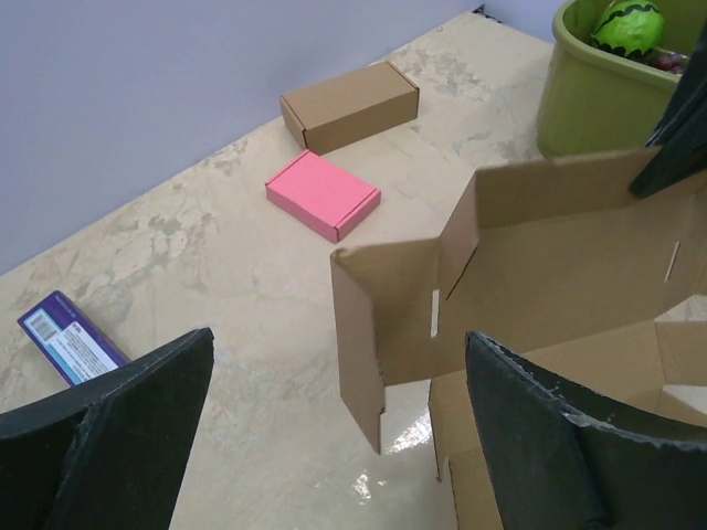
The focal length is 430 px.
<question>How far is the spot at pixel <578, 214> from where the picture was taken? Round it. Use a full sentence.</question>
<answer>The range from the camera to the spot at pixel <578, 214> is 23 centimeters.</answer>
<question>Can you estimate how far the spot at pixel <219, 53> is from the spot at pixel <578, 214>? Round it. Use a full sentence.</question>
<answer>Taking depth into account, the spot at pixel <578, 214> and the spot at pixel <219, 53> are 51 centimeters apart.</answer>
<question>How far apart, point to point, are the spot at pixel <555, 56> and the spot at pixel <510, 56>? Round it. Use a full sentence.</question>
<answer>The distance from the spot at pixel <555, 56> to the spot at pixel <510, 56> is 27 centimeters.</answer>
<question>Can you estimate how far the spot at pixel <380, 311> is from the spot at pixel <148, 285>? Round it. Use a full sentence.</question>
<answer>The actual distance between the spot at pixel <148, 285> and the spot at pixel <380, 311> is close to 38 centimeters.</answer>
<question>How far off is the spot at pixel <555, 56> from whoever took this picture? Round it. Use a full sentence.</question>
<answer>The depth at the spot at pixel <555, 56> is 50 centimeters.</answer>
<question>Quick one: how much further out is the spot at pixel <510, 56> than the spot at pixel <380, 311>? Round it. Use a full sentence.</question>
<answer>From the viewpoint, the spot at pixel <510, 56> is farther than the spot at pixel <380, 311> by approximately 51 centimeters.</answer>
